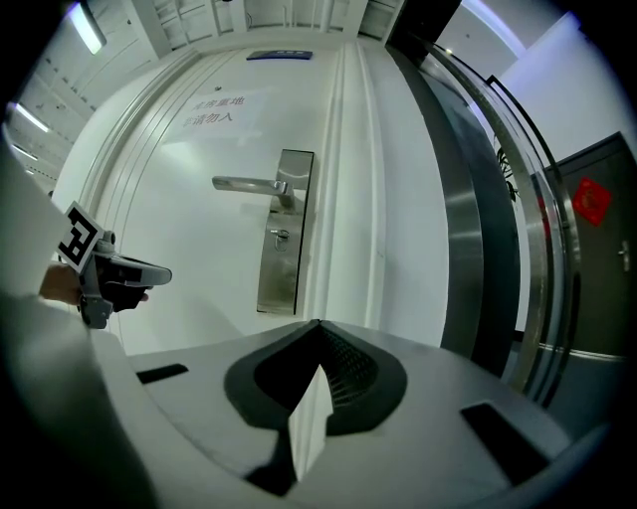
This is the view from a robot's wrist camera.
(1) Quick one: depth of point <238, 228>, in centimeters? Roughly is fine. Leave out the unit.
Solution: 26
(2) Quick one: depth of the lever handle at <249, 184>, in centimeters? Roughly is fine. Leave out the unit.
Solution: 21
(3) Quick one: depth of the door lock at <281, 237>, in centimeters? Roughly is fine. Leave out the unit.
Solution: 26
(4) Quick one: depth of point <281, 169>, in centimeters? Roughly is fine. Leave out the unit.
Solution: 28
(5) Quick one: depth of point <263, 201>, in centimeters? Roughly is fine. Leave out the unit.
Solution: 28
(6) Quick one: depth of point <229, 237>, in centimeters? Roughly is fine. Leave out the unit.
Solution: 26
